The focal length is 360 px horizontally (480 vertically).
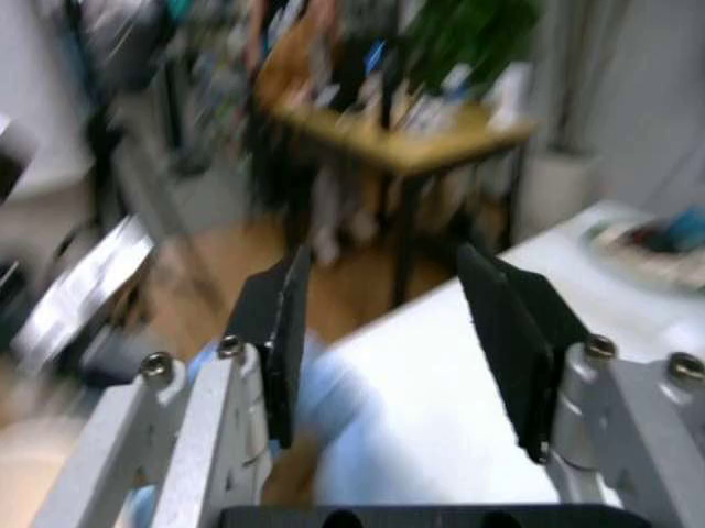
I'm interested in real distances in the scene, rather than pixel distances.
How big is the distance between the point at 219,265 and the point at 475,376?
219.7cm

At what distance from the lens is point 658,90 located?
1.851 m

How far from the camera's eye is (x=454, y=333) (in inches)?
22.92

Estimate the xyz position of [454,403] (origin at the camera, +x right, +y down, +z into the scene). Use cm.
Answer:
(14.0, 13.5, 46.8)

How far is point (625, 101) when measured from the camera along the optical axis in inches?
77.63

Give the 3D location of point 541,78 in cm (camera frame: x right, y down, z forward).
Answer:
(121.7, -88.7, 222.3)

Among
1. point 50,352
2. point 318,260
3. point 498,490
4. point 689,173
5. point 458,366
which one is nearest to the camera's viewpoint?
point 50,352

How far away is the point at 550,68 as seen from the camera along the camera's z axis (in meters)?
2.175

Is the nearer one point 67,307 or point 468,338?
point 67,307

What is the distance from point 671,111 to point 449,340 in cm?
208.3

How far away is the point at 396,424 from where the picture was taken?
0.441m

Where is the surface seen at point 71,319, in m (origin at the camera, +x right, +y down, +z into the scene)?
(-0.207, 0.030, 0.264)

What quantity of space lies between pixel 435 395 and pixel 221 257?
2.262 m

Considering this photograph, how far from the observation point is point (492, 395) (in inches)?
18.77

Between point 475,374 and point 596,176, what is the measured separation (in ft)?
7.109

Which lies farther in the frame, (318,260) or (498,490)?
(318,260)

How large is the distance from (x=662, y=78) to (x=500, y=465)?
223.4 centimetres

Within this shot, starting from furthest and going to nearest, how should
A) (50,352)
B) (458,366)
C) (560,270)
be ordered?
(560,270) → (458,366) → (50,352)

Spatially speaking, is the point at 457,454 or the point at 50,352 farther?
the point at 457,454

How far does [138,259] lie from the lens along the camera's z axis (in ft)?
0.918

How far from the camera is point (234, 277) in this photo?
2304 mm

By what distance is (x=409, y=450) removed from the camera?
0.412 meters

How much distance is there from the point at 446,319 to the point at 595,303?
29.5 cm
